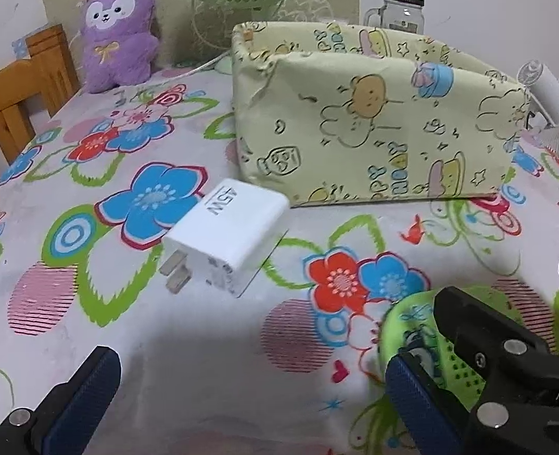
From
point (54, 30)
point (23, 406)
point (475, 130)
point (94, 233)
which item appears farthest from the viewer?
point (54, 30)

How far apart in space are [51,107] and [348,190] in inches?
23.54

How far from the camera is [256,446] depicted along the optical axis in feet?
0.344

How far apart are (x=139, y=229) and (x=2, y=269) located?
0.117 metres

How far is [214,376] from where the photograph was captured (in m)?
0.127

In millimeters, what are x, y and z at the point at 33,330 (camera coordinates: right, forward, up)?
(-141, 136, -56)

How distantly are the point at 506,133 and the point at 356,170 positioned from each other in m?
0.118

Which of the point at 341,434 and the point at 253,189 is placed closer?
the point at 341,434

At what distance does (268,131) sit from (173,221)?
3.44 inches

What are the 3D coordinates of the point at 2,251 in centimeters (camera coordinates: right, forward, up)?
(-21.5, 18.1, -1.3)

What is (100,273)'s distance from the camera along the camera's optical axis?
168 millimetres

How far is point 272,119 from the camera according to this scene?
15.8 centimetres

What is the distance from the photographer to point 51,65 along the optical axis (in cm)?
42.7

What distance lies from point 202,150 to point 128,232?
106 mm

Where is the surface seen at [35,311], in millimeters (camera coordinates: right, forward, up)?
(-145, 146, -47)

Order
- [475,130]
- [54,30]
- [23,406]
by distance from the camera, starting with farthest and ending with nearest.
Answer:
[54,30] → [475,130] → [23,406]

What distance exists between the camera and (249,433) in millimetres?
109

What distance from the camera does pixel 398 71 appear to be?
142mm

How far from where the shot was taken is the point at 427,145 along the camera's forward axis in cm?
17.7

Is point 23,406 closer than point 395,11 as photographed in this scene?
Yes

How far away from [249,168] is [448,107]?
0.123 meters

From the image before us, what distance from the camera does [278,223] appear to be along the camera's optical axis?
17.4cm

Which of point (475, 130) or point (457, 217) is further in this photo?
point (457, 217)
